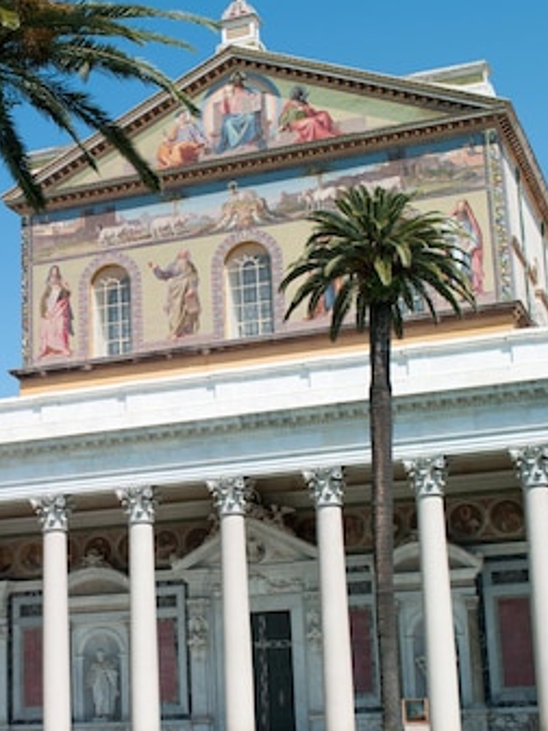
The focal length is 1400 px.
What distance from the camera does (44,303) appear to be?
47.7m

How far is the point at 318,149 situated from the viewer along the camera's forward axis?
45030 millimetres

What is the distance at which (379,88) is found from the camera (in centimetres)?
4462

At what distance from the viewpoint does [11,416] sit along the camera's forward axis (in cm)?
4283

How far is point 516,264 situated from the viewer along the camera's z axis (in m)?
45.0

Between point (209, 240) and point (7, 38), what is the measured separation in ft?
80.6

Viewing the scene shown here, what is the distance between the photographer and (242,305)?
45775 millimetres

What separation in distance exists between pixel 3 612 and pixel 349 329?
16.0 metres

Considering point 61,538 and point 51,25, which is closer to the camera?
point 51,25

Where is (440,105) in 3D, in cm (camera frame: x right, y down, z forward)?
(514, -806, 4419)

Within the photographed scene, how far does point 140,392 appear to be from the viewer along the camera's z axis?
137 feet

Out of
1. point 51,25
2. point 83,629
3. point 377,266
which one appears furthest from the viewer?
point 83,629

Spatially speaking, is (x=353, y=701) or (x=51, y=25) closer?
(x=51, y=25)

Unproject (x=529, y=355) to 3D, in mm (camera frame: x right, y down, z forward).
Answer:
(6842, -254, 38176)

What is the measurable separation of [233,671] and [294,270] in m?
11.0

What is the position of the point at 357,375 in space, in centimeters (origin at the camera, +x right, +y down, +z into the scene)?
(236, 28, 3983)

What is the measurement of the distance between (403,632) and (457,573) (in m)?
2.55

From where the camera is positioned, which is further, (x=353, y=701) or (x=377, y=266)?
(x=353, y=701)

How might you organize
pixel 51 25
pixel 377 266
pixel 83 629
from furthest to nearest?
1. pixel 83 629
2. pixel 377 266
3. pixel 51 25

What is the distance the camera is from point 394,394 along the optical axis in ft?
125

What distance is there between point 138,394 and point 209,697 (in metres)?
11.0

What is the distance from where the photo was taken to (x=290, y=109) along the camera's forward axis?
45.9m

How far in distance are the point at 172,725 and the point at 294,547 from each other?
7215mm
